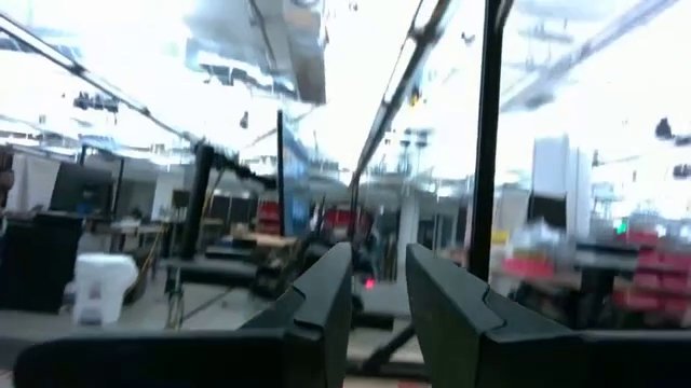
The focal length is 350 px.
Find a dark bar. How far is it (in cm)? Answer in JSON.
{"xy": [205, 150], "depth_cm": 116.0}
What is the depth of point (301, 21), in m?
2.918
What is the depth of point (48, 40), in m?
3.248
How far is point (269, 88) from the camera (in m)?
3.463
